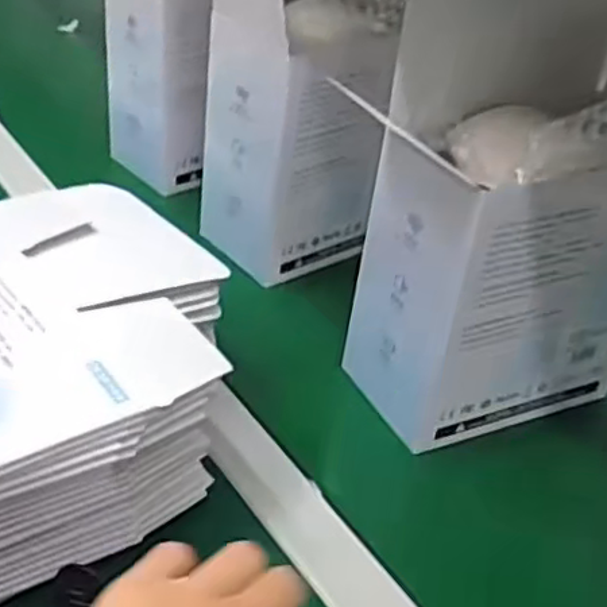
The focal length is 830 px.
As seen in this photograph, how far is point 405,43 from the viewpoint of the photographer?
1.541ft

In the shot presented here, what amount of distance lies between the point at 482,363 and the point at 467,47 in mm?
181

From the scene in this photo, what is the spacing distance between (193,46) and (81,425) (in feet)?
1.326

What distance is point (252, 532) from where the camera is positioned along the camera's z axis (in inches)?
17.87

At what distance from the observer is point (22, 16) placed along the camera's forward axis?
142.8 centimetres

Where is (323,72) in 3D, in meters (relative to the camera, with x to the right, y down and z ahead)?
(0.013, -0.161, 0.596)

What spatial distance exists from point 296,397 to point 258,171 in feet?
0.619

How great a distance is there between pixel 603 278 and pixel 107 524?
1.054 ft

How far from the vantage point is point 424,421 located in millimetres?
518

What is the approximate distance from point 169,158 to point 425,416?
1.171ft

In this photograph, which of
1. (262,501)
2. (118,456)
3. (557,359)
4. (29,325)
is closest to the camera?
(118,456)

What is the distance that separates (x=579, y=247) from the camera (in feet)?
1.585

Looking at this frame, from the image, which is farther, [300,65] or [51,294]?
[300,65]

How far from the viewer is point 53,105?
1.490 m

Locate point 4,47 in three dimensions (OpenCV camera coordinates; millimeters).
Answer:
(-517, -440, 1441)

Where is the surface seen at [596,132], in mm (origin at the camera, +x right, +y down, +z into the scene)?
(149, -86, 443)

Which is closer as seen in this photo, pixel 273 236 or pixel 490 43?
pixel 490 43

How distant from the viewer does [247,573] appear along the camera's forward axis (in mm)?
298

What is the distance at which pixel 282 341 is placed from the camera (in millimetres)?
693

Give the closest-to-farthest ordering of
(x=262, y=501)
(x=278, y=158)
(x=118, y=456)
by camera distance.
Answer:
(x=118, y=456) < (x=262, y=501) < (x=278, y=158)

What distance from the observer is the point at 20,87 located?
58.04 inches

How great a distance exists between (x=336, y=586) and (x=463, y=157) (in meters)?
0.246

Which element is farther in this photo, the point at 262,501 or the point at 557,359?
the point at 557,359
